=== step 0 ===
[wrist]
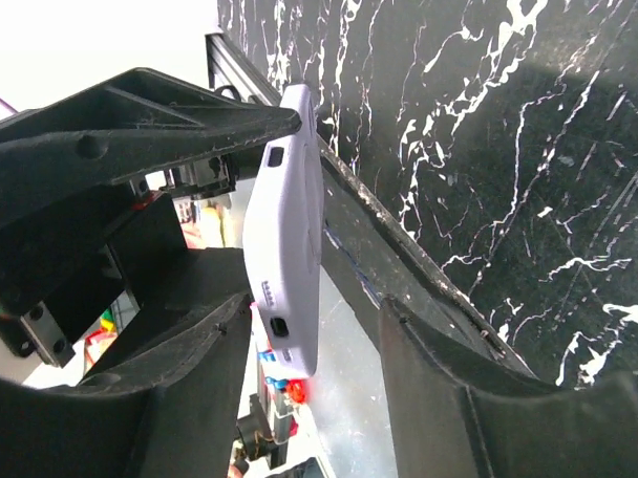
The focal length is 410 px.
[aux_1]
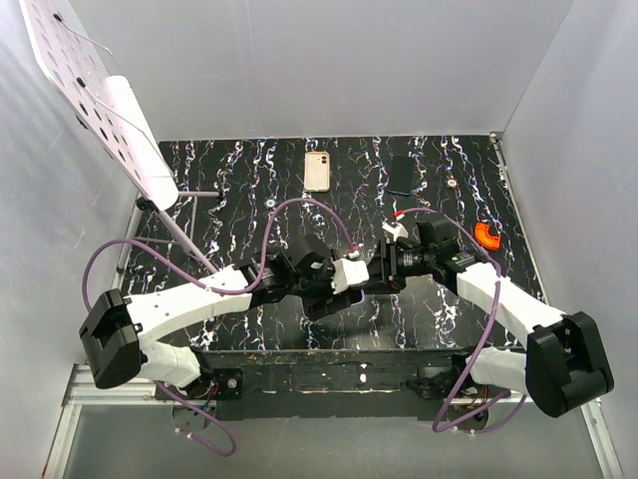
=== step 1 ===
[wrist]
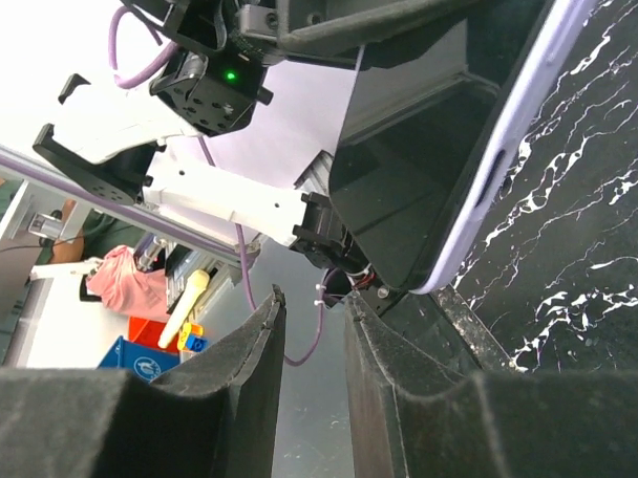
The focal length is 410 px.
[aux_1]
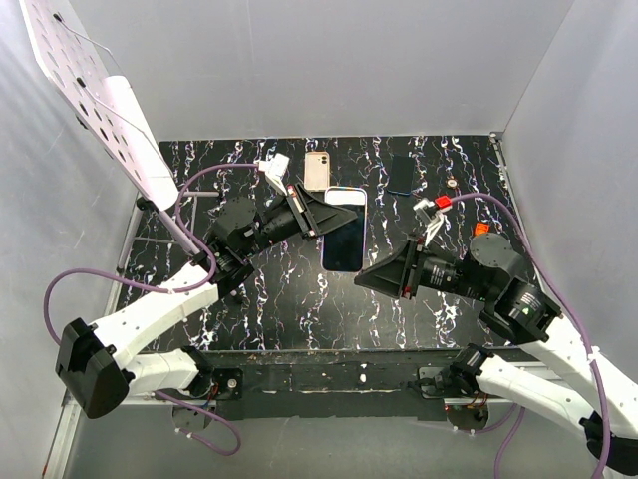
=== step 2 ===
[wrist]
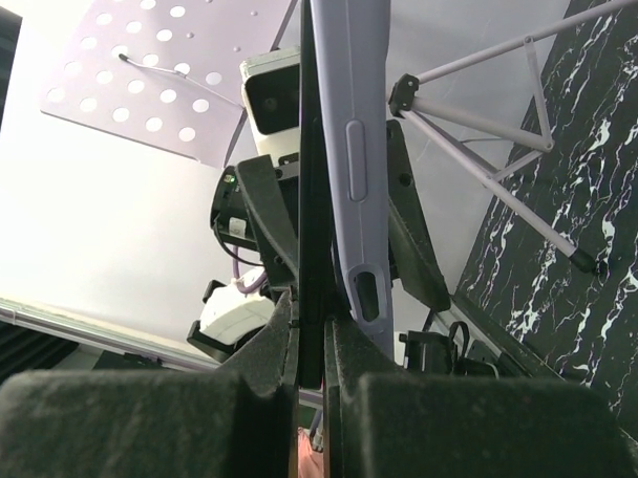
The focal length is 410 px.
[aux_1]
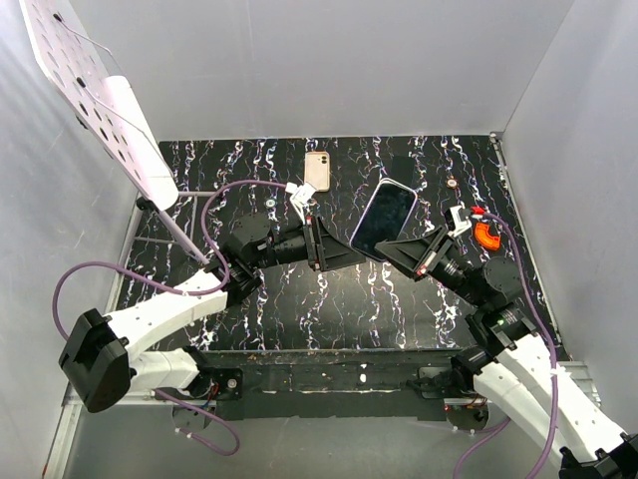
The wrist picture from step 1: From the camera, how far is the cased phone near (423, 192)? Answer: Depth: 129 mm.
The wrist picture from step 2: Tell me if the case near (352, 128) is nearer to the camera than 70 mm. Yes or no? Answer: No
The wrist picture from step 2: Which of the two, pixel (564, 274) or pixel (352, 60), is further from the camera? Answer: Farther: pixel (564, 274)
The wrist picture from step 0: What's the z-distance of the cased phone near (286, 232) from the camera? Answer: Estimated at 135 mm.
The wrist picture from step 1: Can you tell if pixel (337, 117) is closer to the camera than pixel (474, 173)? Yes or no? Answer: No
